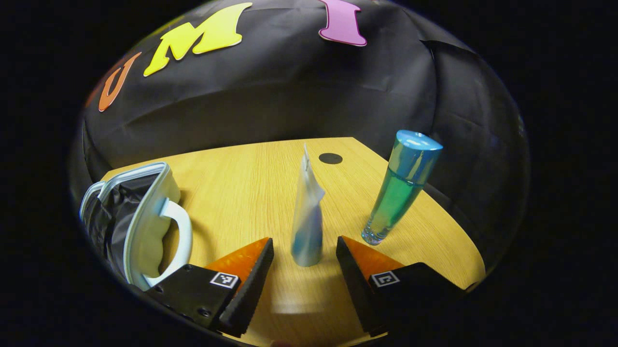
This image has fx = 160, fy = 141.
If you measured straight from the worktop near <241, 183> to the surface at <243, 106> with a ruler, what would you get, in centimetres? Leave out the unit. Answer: 23.0
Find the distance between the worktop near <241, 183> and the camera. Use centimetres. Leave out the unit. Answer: 24.6
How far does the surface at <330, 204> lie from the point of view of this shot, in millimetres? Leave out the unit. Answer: 209
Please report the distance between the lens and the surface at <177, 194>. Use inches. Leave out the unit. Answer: 7.2
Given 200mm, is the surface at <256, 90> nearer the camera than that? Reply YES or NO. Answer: NO.
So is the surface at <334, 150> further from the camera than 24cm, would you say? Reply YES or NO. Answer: YES.
